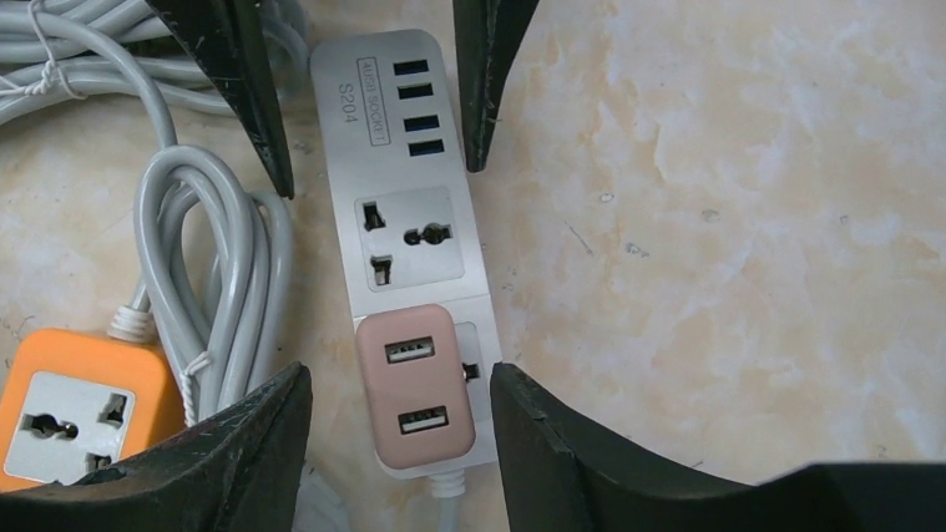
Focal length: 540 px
From the fingertips, the distance to the yellow plug @ x=92, y=404 comes to 4.1 inches.
